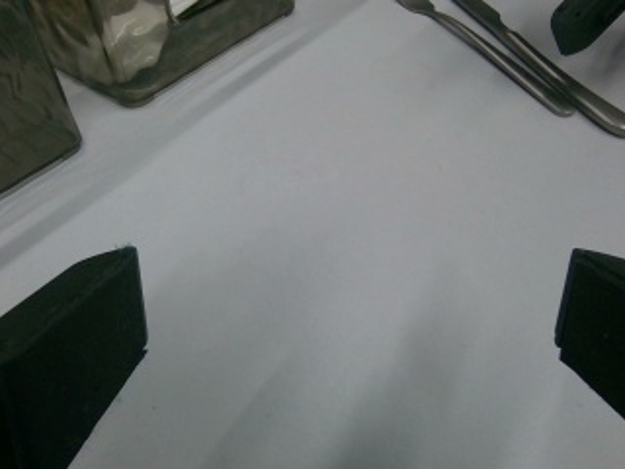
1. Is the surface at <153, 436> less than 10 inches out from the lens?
Yes.
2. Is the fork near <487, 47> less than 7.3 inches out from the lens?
No.
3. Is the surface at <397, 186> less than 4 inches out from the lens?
No.
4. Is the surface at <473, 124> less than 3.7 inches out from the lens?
No.
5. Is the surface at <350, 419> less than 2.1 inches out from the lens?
No.
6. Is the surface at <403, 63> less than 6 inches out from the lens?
No.
